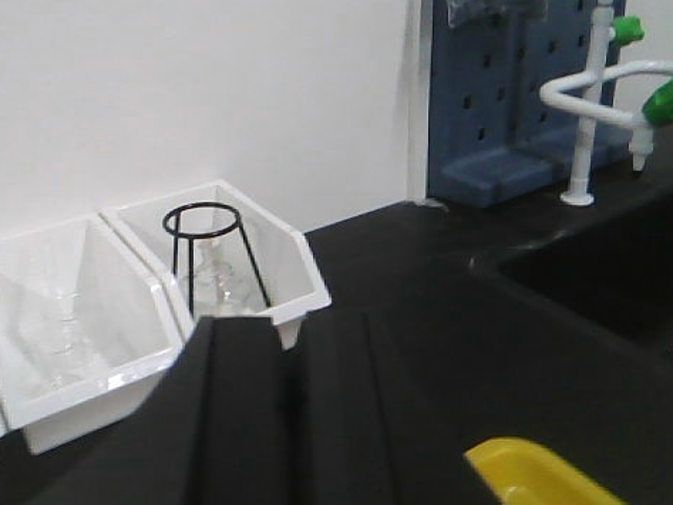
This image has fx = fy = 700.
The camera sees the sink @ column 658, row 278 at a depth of 1140 millimeters.
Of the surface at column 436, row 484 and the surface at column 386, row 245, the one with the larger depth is the surface at column 386, row 245.
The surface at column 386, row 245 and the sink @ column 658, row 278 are 470 millimeters apart.
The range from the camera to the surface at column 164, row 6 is 733 millimeters.
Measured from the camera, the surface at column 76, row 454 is 616 millimeters away.
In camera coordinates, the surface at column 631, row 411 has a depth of 674 millimeters.
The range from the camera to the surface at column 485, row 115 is 1072 millimeters.
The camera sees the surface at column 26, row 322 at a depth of 759 millimeters.
